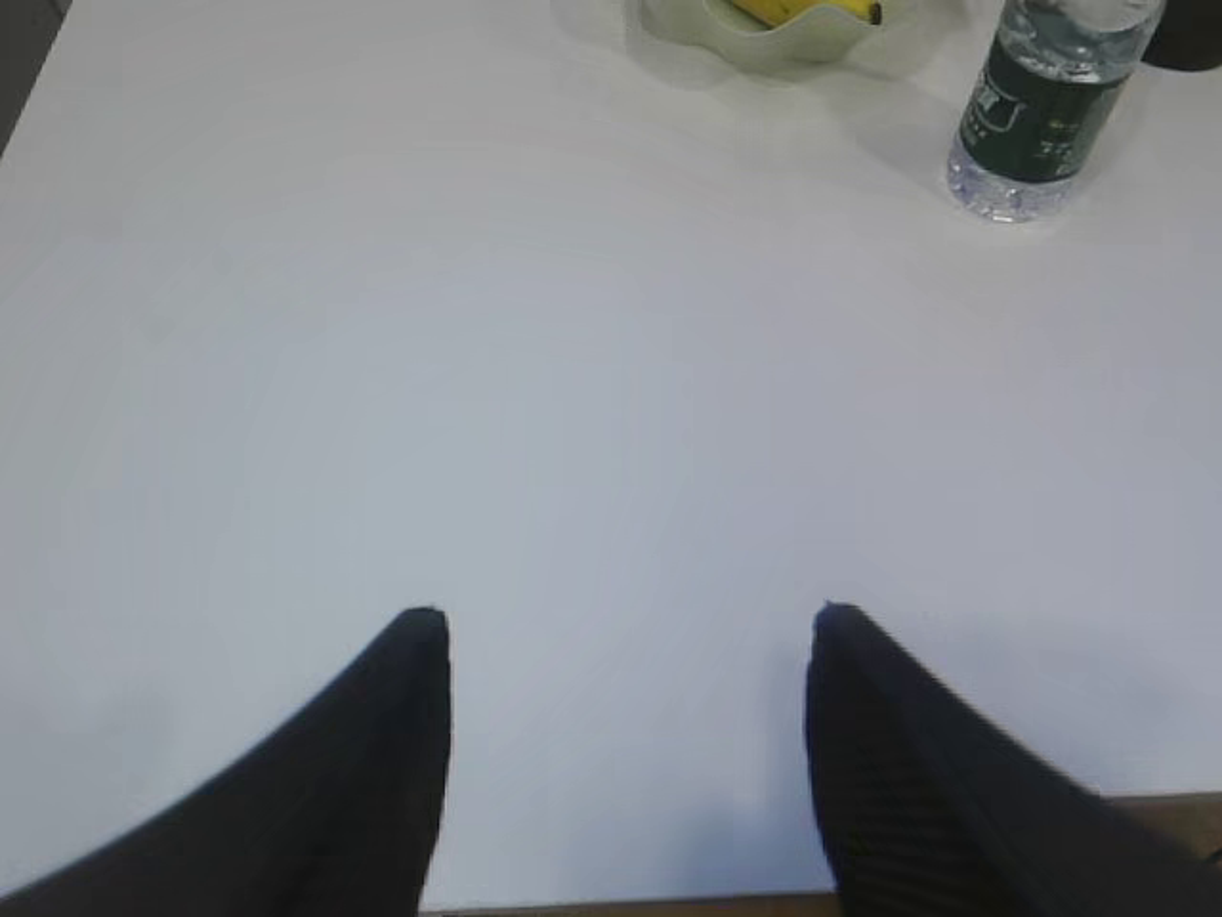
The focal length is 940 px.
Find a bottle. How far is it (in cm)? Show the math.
Location: (1045, 106)
Endpoints: (979, 73), (1108, 121)
Size in pixels = sqrt((1108 - 979)^2 + (121 - 73)^2) = 138 px
Physical size ≈ 5.8 cm
Depth = focal length * physical size / size in pixels = 940 * 5.8 / 138 = 39.5 cm
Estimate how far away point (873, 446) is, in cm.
38.7
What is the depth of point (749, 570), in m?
0.357
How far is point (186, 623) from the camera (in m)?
0.342
